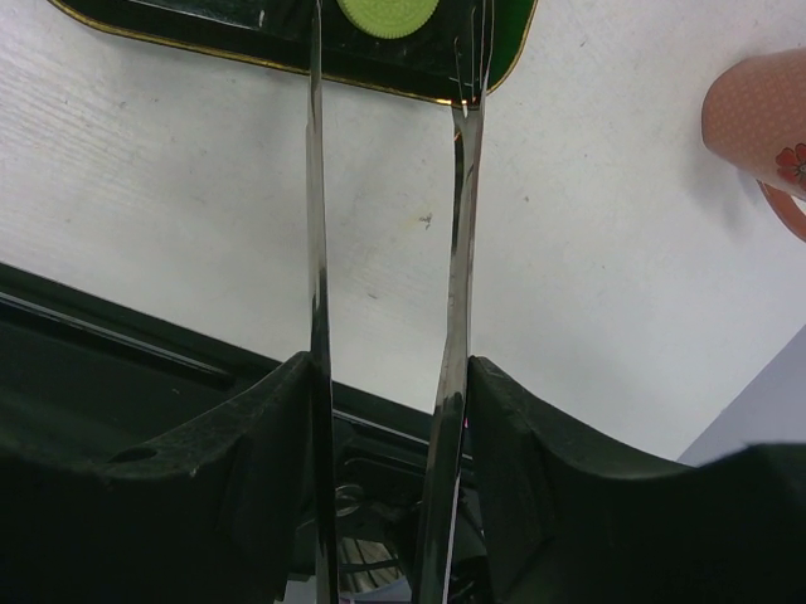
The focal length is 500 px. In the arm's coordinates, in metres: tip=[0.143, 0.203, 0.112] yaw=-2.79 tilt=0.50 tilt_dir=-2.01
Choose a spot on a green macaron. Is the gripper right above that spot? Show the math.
Green macaron: pixel (391, 19)
Where the gripper would land: (313, 235)
Offset right in the image ~ 0.035 m
Offset up in the image ~ 0.090 m
Image right, in the arm's axes = (cos(yaw), sin(yaw)) = (cos(-2.79), sin(-2.79)) = (-0.939, -0.344)
Image up, in the arm's axes = (-sin(yaw), cos(yaw)) = (0.344, -0.939)
Move = offset right * image right + offset up * image up = 0.035 * (-0.939, -0.344) + 0.090 * (0.344, -0.939) = (-0.002, -0.097) m
Goal = tip + move = (0.143, 0.203) + (-0.002, -0.097) = (0.141, 0.106) m
Distance to move = sqrt((-0.002)**2 + (-0.097)**2) = 0.097 m
Lined up (within 0.02 m)? 0.097 >= 0.02, so no
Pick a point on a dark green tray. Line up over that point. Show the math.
Dark green tray: pixel (265, 32)
Where the gripper would land: (313, 235)
Offset right in the image ~ -0.012 m
Offset up in the image ~ 0.085 m
Image right, in the arm's axes = (cos(yaw), sin(yaw)) = (cos(-2.79), sin(-2.79)) = (-0.939, -0.344)
Image up, in the arm's axes = (-sin(yaw), cos(yaw)) = (0.344, -0.939)
Move = offset right * image right + offset up * image up = -0.012 * (-0.939, -0.344) + 0.085 * (0.344, -0.939) = (0.041, -0.076) m
Goal = tip + move = (0.143, 0.203) + (0.041, -0.076) = (0.184, 0.127) m
Distance to move = sqrt(0.041**2 + (-0.076)**2) = 0.086 m
Lined up before moving (within 0.02 m)? 0.086 >= 0.02, so no
